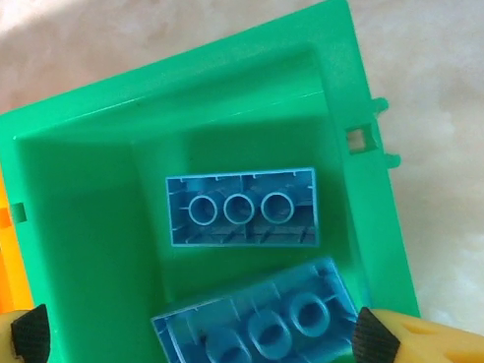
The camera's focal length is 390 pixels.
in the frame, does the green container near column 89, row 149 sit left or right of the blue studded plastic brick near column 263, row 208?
left
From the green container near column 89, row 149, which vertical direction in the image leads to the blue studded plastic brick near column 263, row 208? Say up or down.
down
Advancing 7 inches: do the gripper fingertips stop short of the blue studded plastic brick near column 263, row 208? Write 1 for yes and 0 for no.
0
